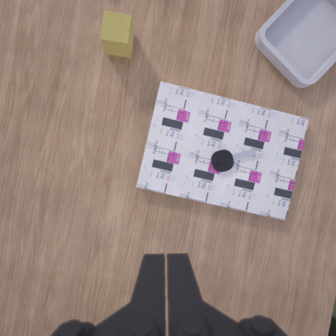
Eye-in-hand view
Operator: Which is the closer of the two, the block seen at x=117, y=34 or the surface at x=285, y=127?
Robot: block seen at x=117, y=34
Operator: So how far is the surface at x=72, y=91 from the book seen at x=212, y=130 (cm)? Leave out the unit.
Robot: 17.8
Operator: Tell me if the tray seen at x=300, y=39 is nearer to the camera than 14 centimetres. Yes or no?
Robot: No
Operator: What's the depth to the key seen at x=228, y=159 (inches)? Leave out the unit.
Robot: 12.1
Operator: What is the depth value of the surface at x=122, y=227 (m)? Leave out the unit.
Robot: 0.317
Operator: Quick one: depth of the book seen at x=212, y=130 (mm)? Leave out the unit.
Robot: 310
